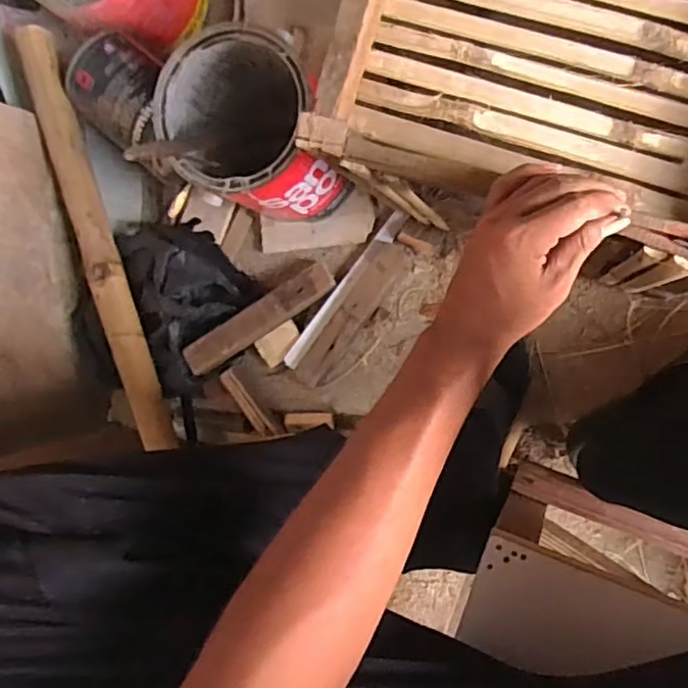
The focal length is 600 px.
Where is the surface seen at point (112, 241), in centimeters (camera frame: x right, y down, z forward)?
(-25.3, -11.6, 73.8)

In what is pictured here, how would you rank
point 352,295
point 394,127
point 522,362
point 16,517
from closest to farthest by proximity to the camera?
point 16,517, point 394,127, point 522,362, point 352,295

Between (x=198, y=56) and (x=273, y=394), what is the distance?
1.188 feet

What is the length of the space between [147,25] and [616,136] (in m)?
0.56

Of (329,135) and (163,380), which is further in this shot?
(163,380)

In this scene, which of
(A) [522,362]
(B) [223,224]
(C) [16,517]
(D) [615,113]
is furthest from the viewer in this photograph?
(B) [223,224]

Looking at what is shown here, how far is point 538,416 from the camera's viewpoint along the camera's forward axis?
65.0cm

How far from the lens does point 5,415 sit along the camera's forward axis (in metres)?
0.71

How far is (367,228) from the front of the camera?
2.311 feet

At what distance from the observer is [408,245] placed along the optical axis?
67.7 cm

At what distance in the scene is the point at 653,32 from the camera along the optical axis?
385 mm

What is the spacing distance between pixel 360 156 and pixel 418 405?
182 mm

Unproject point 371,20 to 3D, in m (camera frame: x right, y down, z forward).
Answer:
(0.022, -0.232, 0.438)

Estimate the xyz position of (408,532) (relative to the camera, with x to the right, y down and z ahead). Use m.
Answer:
(0.039, 0.108, 0.343)

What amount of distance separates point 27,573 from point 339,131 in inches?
12.57

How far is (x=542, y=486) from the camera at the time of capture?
0.58m

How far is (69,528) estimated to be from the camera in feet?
1.19

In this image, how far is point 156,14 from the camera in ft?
2.37

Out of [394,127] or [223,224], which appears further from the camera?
[223,224]

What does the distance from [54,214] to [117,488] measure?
468 mm

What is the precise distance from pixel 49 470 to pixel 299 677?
202 millimetres

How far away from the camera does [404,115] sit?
44.2 cm

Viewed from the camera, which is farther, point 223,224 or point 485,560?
point 223,224
